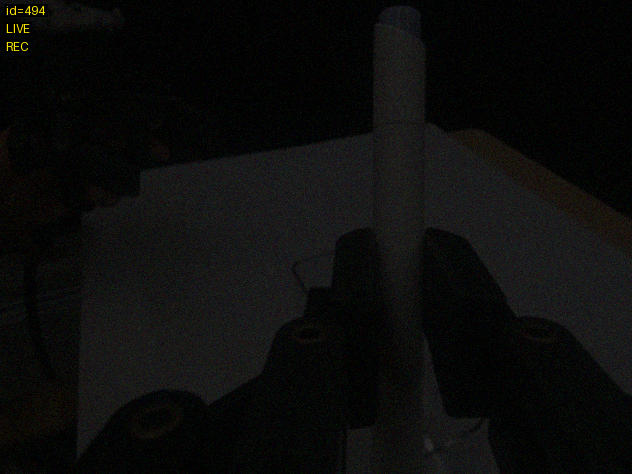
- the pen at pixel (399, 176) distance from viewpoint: 3 in
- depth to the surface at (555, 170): 66 in
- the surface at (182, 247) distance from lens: 17 in
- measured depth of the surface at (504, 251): 17 in
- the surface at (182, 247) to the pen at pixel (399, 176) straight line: 15 in
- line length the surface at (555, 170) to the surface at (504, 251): 59 in
